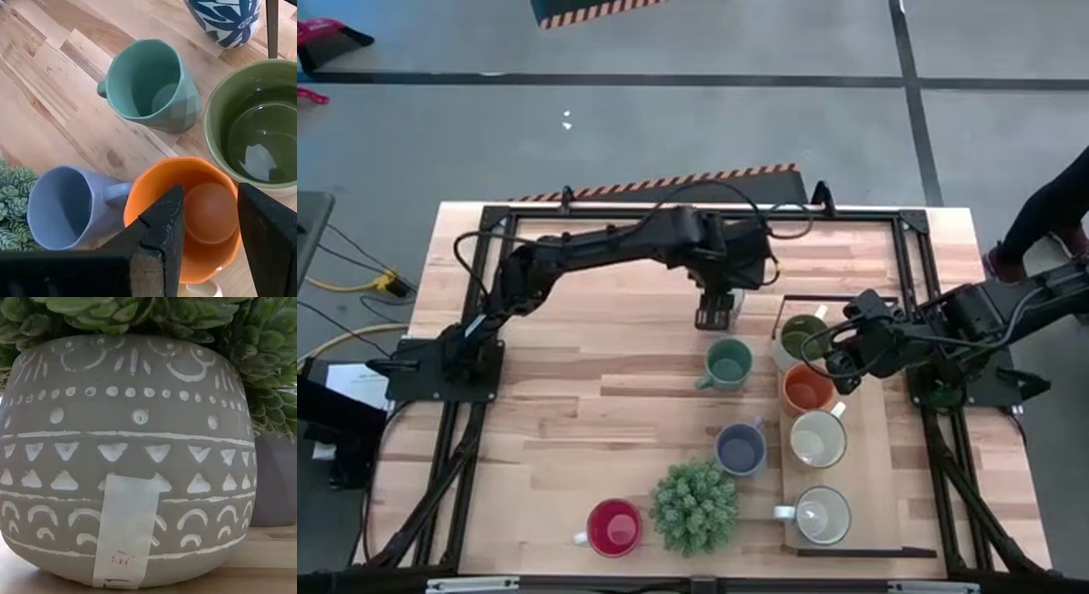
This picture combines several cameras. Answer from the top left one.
Aligning with the orange mug at (x=195, y=215). Lateral correction? Vertical correction (inches)? -> 0.1 left; 4.1 down
Moving forward 12 inches along where it's aimed, does the hand stay short of the orange mug at (x=195, y=215)? (Y/N) -> N.
